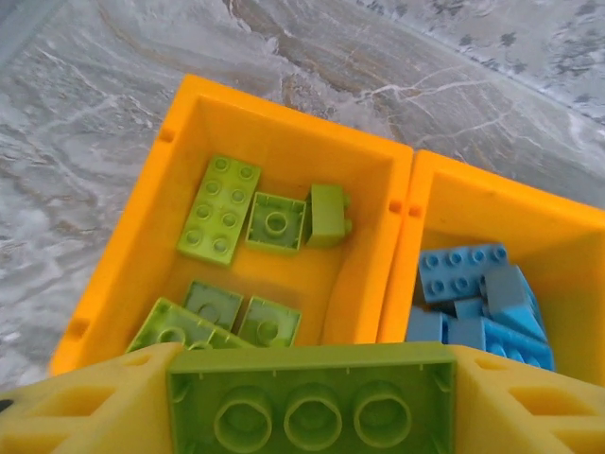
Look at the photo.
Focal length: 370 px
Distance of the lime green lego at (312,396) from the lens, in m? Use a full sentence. Seen from the camera, the lime green lego at (312,396) lies at a depth of 0.078 meters.
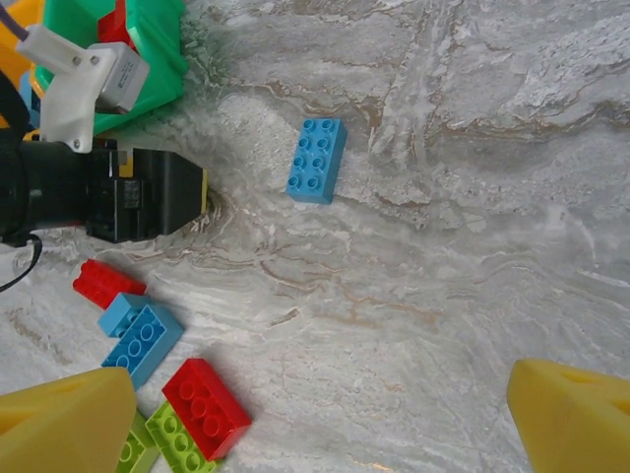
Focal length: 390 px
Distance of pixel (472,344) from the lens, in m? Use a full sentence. Seen from the camera, pixel (472,344) lies at a depth of 0.233 meters.
